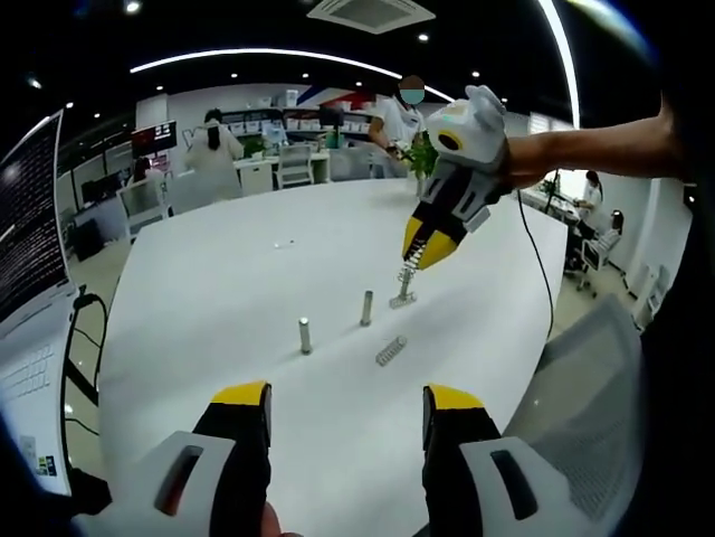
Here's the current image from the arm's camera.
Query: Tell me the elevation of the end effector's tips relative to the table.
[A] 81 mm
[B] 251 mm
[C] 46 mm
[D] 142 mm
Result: [D]
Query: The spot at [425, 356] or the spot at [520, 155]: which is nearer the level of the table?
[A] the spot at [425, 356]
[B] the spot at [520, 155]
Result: [A]
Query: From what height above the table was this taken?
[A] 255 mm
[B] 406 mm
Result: [A]
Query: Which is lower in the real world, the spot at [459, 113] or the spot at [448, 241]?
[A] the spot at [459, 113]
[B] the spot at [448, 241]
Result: [B]
